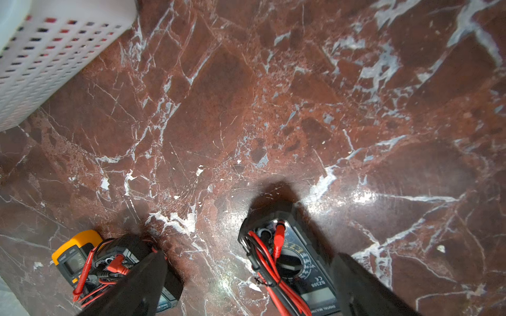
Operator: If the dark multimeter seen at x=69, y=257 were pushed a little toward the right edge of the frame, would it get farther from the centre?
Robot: no
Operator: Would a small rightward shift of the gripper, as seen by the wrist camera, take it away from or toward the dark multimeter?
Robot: away from
